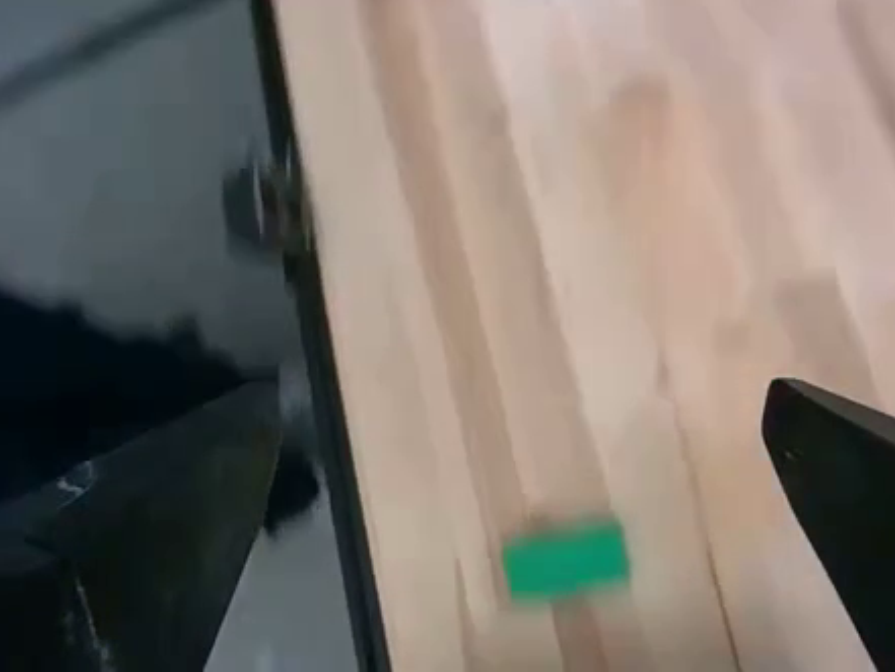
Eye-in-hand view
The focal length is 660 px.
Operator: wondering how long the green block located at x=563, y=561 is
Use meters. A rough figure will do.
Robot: 0.06 m
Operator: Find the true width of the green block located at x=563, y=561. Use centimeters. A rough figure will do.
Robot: 3 cm
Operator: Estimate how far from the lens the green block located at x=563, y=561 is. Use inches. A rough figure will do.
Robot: 13 in
